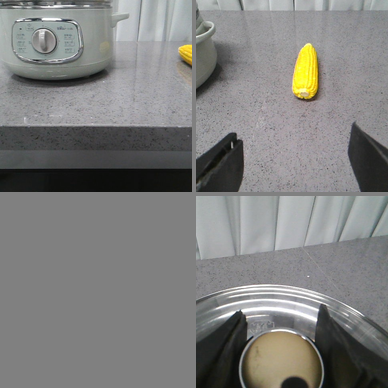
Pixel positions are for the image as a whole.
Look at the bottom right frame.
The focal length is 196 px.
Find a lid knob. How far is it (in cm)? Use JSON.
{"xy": [281, 361], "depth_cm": 9.3}
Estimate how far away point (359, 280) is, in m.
0.485
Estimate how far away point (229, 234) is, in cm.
45.6
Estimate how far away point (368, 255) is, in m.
0.583
